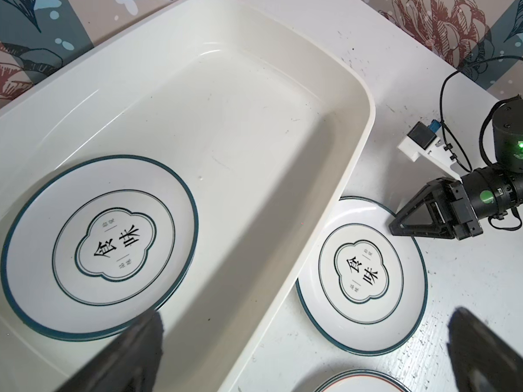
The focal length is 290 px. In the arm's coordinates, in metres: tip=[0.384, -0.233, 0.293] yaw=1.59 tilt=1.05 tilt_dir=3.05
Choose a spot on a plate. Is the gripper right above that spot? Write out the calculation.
Plate: at (102, 235)
Going straight down, the gripper lands at: (257, 344)
Gap right in the image ≈ -0.172 m
Gap up in the image ≈ 0.097 m
Image right, in the arm's axes = (cos(yaw), sin(yaw)) = (cos(1.59), sin(1.59)) = (-0.019, 1.000)
Image up, in the arm's axes = (-sin(yaw), cos(yaw)) = (-1.000, -0.019)
Move = gap right × image right + gap up × image up = -0.172 × (-0.019, 1.000) + 0.097 × (-1.000, -0.019) = (-0.094, -0.174) m
Goal = tip + move = (0.384, -0.233) + (-0.094, -0.174) = (0.290, -0.407) m
Length of the move = √((-0.094)² + (-0.174)²) = 0.198 m
Lined up (within 0.02 m)? 0.198 ≥ 0.02, so no
